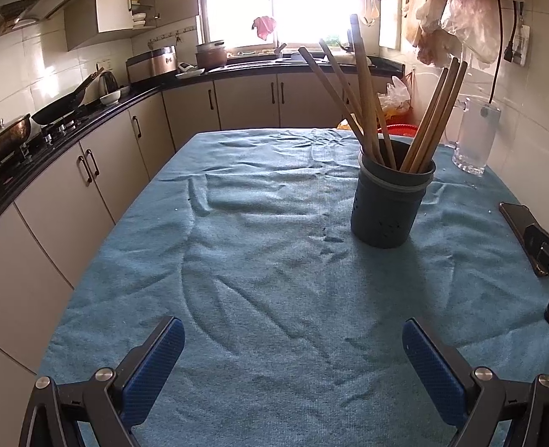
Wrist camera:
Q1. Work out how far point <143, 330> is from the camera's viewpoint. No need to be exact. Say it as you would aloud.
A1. twenty-one centimetres

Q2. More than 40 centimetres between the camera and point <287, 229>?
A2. no

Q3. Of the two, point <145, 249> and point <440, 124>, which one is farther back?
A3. point <145, 249>

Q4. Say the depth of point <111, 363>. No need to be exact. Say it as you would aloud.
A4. eighteen centimetres

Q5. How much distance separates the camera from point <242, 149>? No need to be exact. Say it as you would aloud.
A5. fifty centimetres

